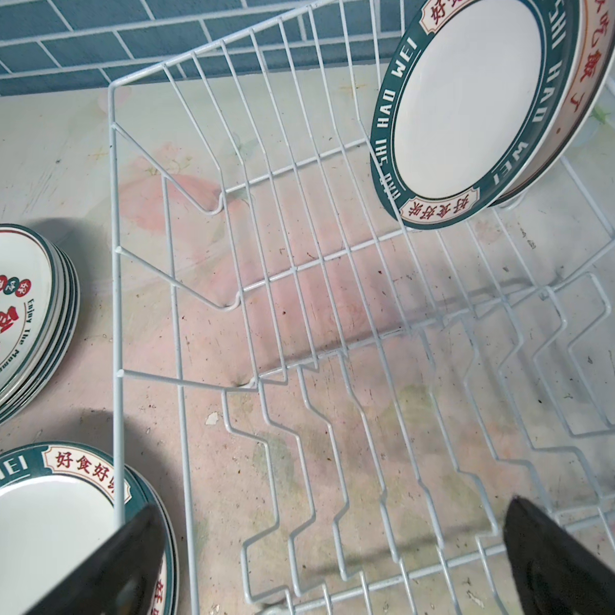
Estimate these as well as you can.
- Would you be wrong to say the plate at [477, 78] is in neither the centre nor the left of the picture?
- no
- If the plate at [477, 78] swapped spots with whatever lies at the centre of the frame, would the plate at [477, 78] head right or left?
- left
